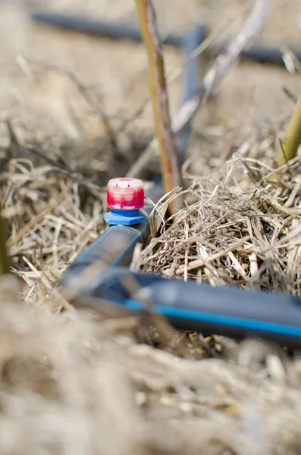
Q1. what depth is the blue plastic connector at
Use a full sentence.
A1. The z-distance from the camera to the blue plastic connector is 16.9 inches.

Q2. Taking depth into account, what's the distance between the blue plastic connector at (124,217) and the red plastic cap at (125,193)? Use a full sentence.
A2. The segment joining the blue plastic connector at (124,217) and the red plastic cap at (125,193) has a length of 0.5 inches.

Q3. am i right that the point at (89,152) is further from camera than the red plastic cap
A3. yes

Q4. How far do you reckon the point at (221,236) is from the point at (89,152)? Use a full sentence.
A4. The 3D distance between the point at (221,236) and the point at (89,152) comes to 7.6 inches.

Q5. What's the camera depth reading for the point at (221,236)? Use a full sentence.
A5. The point at (221,236) lies at roughly 16.5 inches from the camera.

